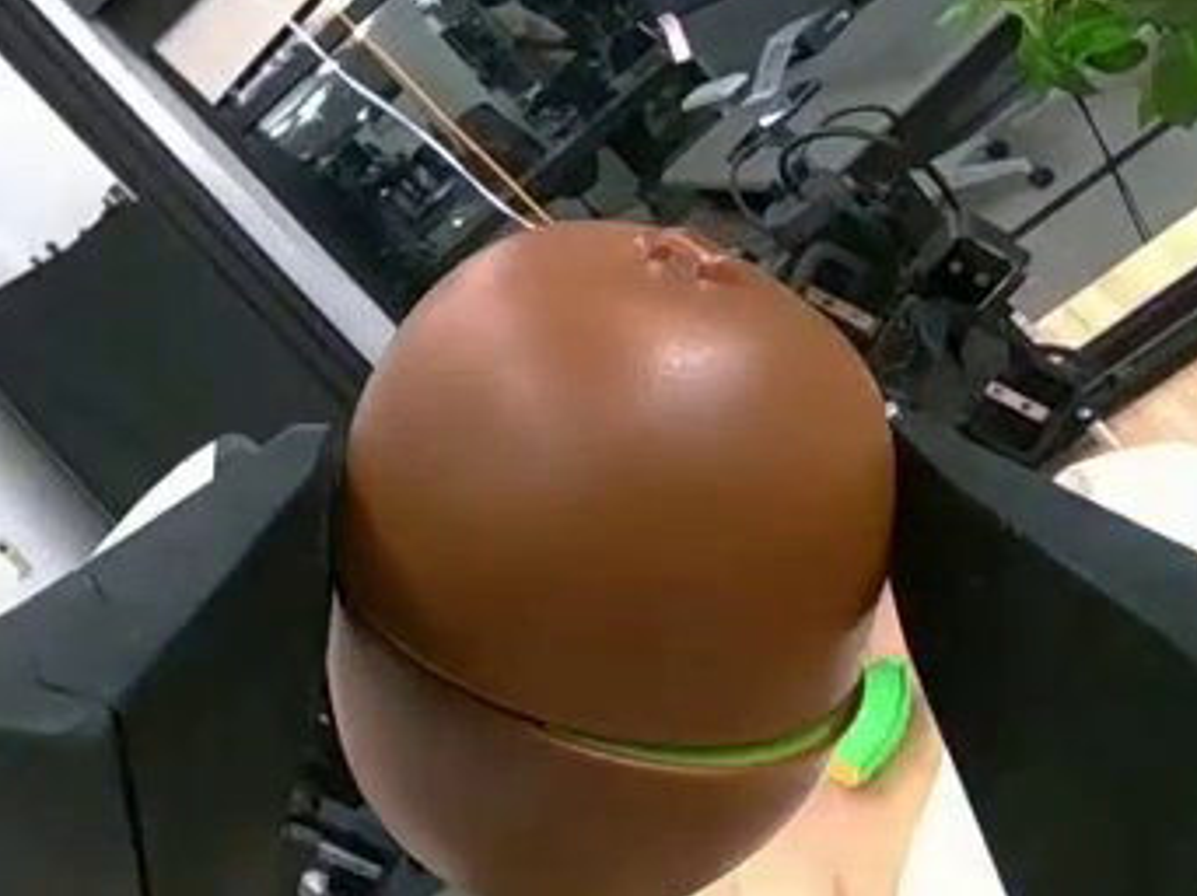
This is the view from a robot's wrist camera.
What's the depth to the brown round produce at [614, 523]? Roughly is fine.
~4 inches
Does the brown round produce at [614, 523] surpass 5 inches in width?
No
